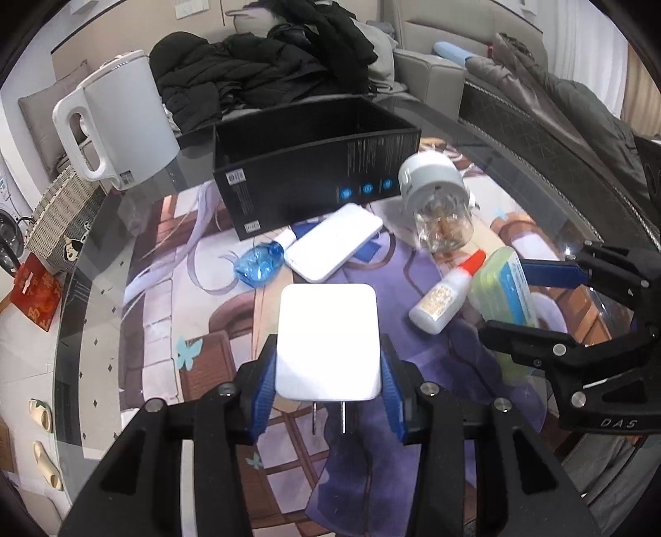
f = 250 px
Which is closer: the white charger plug at (327, 341), the open black box at (314, 165)?
Options: the white charger plug | the open black box
-> the white charger plug
Say which is more distant from the camera: the glue bottle at (446, 295) or the white power bank at (335, 242).
Options: the glue bottle | the white power bank
-> the white power bank
please estimate depth for the sofa at (432, 81)
Options: 313 mm | 646 mm | 2752 mm | 1334 mm
-> 646 mm
The grey plug-in vaporizer at (438, 198) — depth?
Options: 436 mm | 174 mm | 275 mm | 110 mm
-> 174 mm
Point (284, 81) — depth?
Options: 624 mm | 388 mm
-> 624 mm
Report the depth difference of point (185, 249) with respect to the blue bottle at (258, 264).
-> 30 mm.
